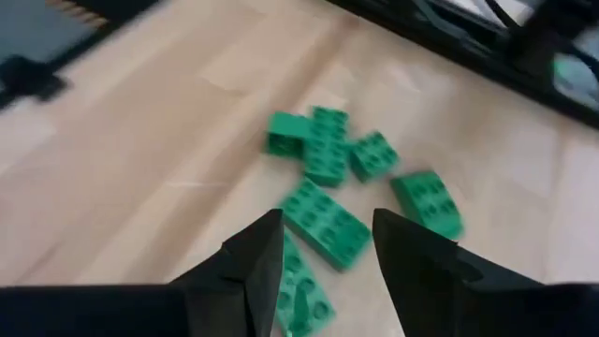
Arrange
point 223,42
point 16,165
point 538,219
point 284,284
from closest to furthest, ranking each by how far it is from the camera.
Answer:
1. point 284,284
2. point 16,165
3. point 538,219
4. point 223,42

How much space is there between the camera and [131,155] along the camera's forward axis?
224mm

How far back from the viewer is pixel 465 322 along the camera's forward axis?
0.058m

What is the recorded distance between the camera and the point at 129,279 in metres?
0.185

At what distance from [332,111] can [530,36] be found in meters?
0.219

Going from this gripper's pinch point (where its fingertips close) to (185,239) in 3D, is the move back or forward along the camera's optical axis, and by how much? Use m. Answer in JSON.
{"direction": "forward", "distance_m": 0.093}

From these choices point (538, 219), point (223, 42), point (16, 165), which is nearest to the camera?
point (16, 165)

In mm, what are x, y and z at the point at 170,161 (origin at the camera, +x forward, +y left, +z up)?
(227, 99, 6)

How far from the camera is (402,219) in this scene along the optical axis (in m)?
0.097

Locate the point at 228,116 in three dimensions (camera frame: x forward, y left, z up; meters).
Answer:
(0.255, 0.062, 0.044)

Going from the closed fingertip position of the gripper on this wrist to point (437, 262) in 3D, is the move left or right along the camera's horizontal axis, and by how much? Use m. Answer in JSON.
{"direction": "right", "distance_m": 0.020}

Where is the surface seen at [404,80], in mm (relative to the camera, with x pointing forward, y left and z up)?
(311, -106, 91)

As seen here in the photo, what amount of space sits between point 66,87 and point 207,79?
0.364 ft

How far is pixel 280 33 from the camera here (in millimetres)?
315

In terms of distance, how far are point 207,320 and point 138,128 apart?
234mm

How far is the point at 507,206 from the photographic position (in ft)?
0.843

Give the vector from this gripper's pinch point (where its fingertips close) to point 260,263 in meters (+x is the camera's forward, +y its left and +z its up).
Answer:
(-0.039, 0.020, -0.003)

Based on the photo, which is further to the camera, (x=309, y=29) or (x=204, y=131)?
(x=309, y=29)

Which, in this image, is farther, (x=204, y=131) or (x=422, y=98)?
(x=422, y=98)

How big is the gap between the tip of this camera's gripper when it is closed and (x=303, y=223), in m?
0.094

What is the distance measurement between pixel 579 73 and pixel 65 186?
18.93 inches

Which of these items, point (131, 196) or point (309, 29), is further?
point (309, 29)

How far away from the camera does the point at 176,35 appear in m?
0.291

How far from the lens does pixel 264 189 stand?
8.99 inches

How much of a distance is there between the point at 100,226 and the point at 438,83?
0.327m

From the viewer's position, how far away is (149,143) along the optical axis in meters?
0.231

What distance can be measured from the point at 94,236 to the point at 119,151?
0.213 feet
